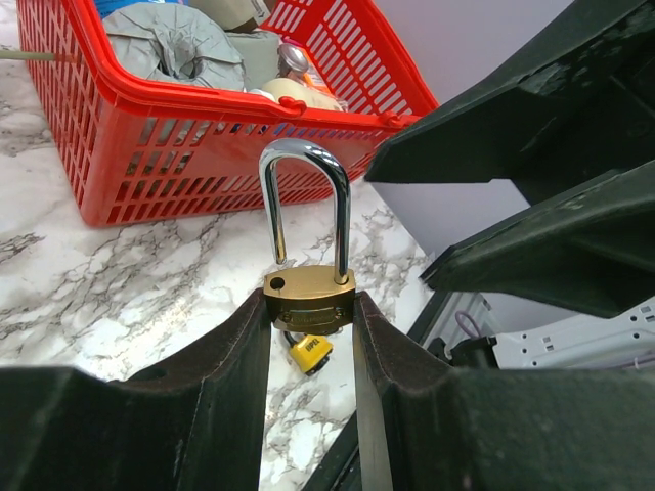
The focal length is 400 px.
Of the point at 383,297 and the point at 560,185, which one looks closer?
the point at 560,185

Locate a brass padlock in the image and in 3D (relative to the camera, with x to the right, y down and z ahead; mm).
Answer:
(309,292), at (-7, 13, 130)

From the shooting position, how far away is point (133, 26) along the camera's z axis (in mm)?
293

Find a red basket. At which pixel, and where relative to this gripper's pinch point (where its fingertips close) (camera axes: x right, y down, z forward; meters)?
(206, 114), offset (-0.086, -0.120, 0.148)

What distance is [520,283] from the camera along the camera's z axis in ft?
0.382

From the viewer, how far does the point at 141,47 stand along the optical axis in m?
0.293

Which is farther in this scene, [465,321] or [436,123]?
[465,321]

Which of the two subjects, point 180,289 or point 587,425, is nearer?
point 587,425

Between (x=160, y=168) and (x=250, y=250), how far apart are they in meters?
0.207

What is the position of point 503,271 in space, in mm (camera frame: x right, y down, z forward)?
(45, 6, 104)

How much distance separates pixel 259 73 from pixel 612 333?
50.6cm

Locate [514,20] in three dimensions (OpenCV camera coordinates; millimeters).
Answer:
(281, -350, 604)

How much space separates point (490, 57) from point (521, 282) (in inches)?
25.53

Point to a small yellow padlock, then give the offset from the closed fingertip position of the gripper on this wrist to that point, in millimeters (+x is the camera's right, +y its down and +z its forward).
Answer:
(309, 351), offset (-19, 106, 347)

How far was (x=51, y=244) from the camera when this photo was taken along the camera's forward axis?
400 millimetres

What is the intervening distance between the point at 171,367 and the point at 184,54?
305 mm

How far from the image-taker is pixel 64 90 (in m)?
0.357

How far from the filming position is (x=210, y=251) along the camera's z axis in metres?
0.511

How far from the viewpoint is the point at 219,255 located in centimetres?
51.6

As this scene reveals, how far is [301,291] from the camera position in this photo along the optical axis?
12.9cm
